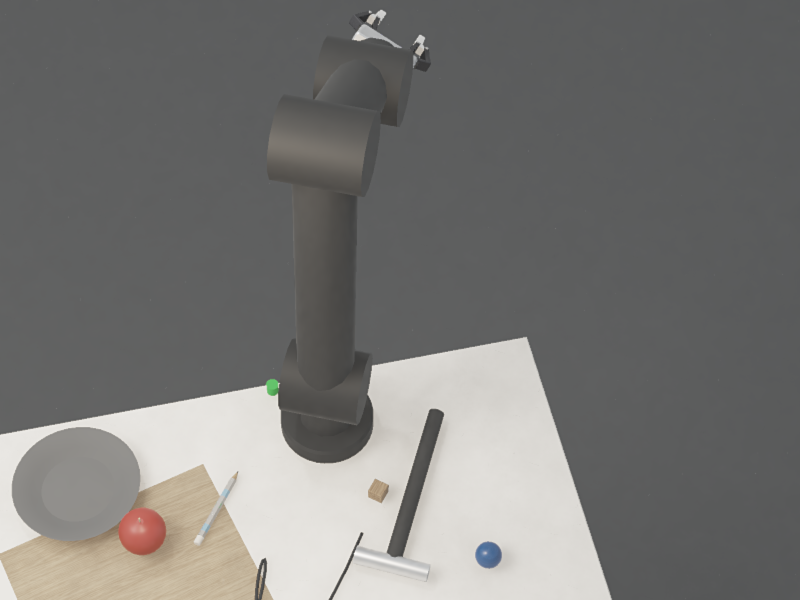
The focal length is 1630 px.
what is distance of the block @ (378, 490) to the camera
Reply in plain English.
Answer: The block @ (378, 490) appears at a camera distance of 8.0 ft.
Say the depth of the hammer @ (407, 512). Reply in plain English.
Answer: The scene depth at the hammer @ (407, 512) is 7.9 ft.
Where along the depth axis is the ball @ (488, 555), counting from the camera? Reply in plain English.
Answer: The camera sees the ball @ (488, 555) at a depth of 7.7 ft.
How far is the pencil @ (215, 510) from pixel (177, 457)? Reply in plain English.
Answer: Taking depth into account, the pencil @ (215, 510) and pixel (177, 457) are 0.4 ft apart.
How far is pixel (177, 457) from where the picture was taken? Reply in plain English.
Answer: The camera sees pixel (177, 457) at a depth of 8.1 ft.
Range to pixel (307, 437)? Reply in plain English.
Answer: The range from the camera to pixel (307, 437) is 8.1 ft.
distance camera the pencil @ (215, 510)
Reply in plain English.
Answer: The pencil @ (215, 510) has a depth from the camera of 7.9 ft.
